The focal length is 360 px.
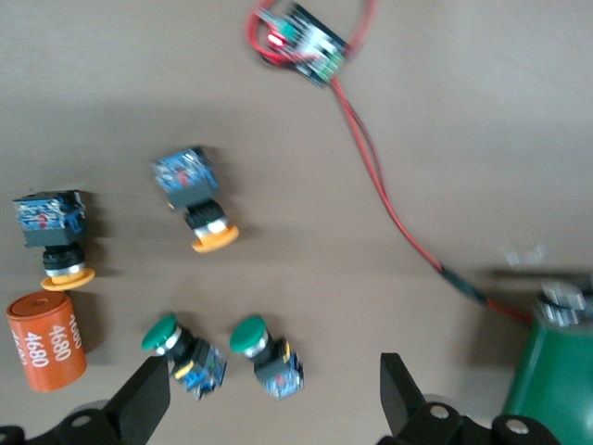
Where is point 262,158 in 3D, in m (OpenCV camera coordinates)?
(-0.030, -0.055, 0.291)

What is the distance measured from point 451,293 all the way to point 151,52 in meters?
0.326

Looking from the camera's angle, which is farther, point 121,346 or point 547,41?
point 121,346

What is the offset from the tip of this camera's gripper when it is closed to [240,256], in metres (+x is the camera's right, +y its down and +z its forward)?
(-0.043, -0.036, 0.158)

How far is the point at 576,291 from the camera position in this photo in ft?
0.915

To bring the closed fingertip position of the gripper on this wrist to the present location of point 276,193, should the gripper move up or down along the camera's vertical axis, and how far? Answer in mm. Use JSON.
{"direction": "up", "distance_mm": 90}

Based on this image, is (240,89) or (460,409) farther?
(460,409)

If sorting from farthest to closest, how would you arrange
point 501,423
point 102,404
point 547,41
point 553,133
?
point 102,404
point 553,133
point 547,41
point 501,423

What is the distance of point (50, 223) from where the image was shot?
0.279 metres

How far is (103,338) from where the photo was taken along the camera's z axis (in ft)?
1.154

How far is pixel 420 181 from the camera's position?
30.0 cm

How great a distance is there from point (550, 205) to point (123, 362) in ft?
1.410

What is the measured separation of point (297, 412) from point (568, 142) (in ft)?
1.193

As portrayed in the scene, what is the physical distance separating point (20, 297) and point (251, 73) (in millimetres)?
297

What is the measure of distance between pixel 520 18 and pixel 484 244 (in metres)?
0.179

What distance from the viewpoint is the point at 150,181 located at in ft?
0.972

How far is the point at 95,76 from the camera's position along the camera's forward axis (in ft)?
0.874

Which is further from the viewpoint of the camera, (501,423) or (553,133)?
(553,133)

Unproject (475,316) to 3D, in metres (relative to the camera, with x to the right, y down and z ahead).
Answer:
(0.172, 0.088, 0.348)

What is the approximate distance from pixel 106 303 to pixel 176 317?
67 millimetres

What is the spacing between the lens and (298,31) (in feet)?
0.819

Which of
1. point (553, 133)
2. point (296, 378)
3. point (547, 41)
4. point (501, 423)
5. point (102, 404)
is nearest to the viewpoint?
point (501, 423)

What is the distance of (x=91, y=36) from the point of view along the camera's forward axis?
257 mm

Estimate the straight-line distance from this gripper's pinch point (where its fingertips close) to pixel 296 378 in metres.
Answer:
0.192

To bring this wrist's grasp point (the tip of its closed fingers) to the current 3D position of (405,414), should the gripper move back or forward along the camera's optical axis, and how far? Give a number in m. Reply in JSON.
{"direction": "back", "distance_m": 0.050}

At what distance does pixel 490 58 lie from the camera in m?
0.267

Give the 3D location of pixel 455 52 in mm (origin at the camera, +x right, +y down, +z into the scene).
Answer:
(116, -130, 265)
